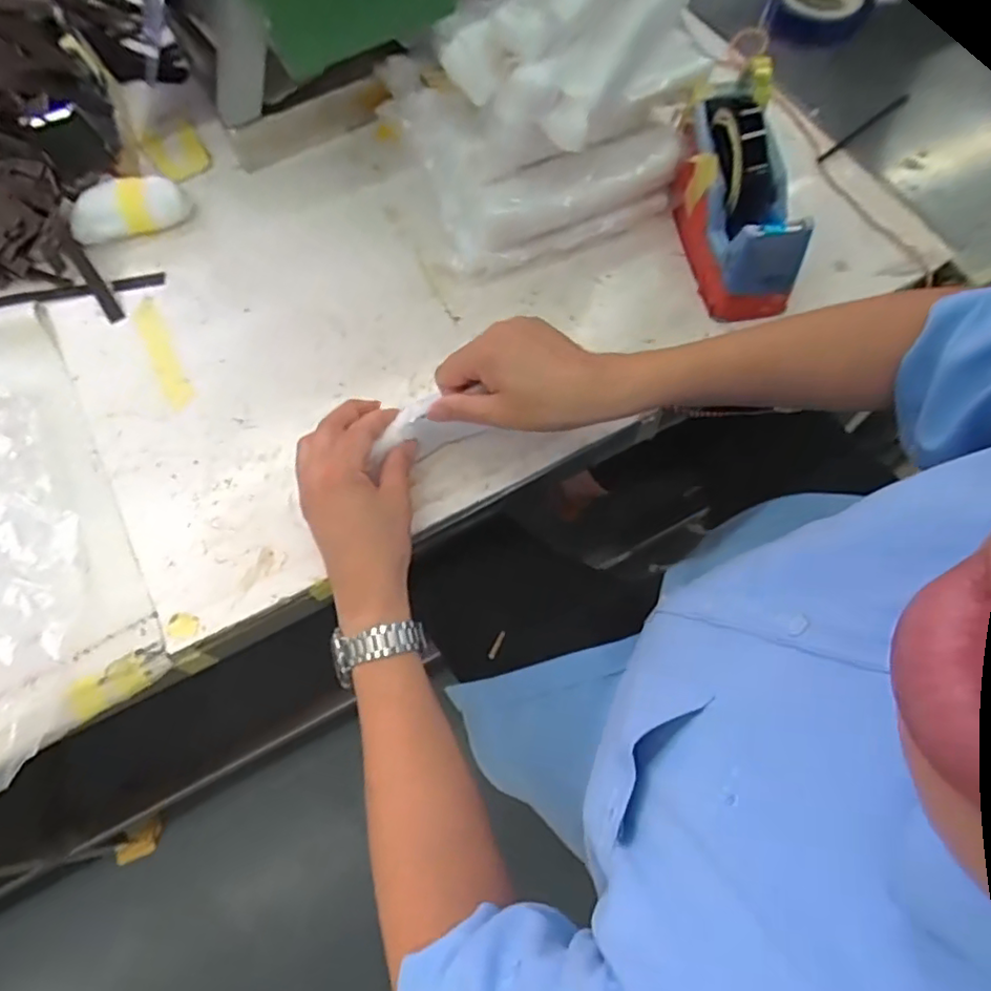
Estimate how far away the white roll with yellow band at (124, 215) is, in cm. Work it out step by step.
Edge pixels: (69, 218), (187, 194)
Real size ≈ 12.6 cm
Apparent size = √((187 − 69)² + (218 − 194)²) = 120 px
Focal length ≈ 630 px
Distance = focal length × real size / apparent size = 630 × 12.6 / 120 = 66.2 cm
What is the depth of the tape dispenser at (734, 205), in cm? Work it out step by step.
Edge pixels: (707, 85), (767, 318)
Real size ≈ 21.7 cm
Apparent size = √((767 − 707)² + (318 − 85)²) = 241 px
Distance = focal length × real size / apparent size = 630 × 21.7 / 241 = 56.7 cm
